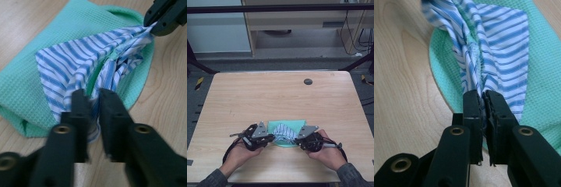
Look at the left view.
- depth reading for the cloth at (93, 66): 15 centimetres
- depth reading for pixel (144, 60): 18 centimetres
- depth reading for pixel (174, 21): 14 centimetres
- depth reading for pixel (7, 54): 19 centimetres
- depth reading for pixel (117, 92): 16 centimetres
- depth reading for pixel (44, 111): 12 centimetres
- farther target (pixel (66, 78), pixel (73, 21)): pixel (73, 21)
